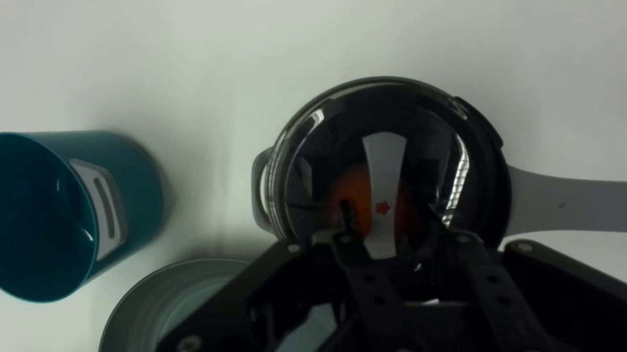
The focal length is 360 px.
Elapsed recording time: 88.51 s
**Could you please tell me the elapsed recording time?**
The elapsed recording time is 88.51 s.

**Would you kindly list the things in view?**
Lidded pot, teal cup, round greenish dish, black gripper

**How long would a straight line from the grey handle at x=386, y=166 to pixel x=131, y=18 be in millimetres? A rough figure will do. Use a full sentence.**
Pixel x=131, y=18 lies at a distance from the grey handle at x=386, y=166 of about 243 mm.

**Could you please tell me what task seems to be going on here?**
Handling a pot lid

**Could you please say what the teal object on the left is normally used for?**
Holding drinks

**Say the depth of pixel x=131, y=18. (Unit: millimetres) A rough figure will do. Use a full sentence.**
From the lens, pixel x=131, y=18 is about 279 mm away.

